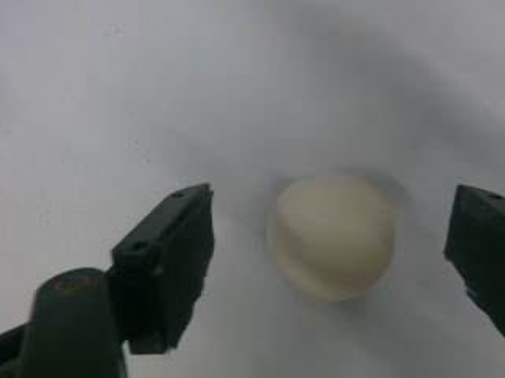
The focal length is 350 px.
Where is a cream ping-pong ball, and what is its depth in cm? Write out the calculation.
Pixel: (341, 200)
Edge pixels: (285, 189), (376, 279)
Span in pixels = sqrt((376 - 285)^2 + (279 - 189)^2) = 128 px
Real span: about 4.2 cm
Depth = focal length * real span / span in pixels = 350 * 4.2 / 128 = 11.5 cm
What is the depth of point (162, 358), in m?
0.133
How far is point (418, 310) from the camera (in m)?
0.134
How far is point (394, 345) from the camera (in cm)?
13.5
